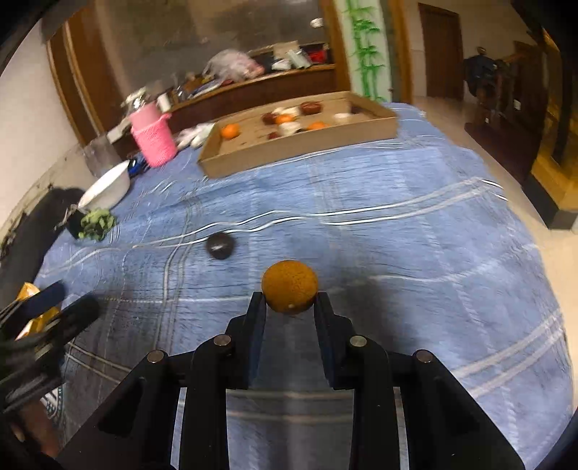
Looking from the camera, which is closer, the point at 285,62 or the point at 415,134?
the point at 415,134

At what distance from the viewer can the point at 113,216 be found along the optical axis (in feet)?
1.022

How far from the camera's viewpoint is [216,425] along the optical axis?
0.130 feet

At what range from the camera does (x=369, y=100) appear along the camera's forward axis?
32.5 centimetres

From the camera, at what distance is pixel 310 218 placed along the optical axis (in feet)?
0.654

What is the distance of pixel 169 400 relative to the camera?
51 millimetres

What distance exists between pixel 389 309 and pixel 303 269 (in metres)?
0.061

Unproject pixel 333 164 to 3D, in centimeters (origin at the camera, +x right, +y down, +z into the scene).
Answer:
(4.9, -8.0, 21.9)

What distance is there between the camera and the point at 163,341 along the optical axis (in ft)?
0.477

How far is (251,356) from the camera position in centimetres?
7.3

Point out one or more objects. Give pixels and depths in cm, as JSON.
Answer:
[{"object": "cardboard tray", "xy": [300, 148], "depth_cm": 27.9}, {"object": "pink basket", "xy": [152, 139], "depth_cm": 37.8}, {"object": "blue cloth", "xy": [397, 253], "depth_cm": 15.5}, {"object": "white bowl", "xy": [107, 188], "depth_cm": 31.6}, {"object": "dark round fruit", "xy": [219, 246], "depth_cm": 18.7}, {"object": "orange", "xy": [290, 291], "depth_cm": 11.2}]

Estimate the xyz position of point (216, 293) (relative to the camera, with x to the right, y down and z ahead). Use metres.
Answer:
(-0.056, 0.042, 0.168)

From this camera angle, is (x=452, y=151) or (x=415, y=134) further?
(x=415, y=134)

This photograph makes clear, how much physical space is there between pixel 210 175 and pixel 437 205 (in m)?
0.279

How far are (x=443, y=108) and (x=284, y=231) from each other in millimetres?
3738

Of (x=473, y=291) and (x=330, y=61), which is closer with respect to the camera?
(x=473, y=291)

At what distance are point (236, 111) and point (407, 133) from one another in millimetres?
652

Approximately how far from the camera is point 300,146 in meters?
0.276
